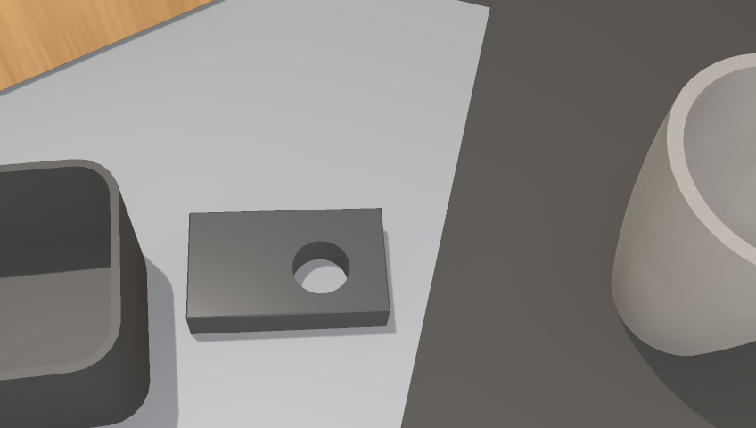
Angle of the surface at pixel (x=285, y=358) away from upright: 90°
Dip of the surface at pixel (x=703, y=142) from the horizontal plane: 83°
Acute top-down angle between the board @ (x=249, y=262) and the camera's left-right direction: 4°
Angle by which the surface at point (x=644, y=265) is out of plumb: 9°
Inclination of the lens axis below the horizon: 61°
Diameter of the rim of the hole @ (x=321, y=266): 2.0 cm
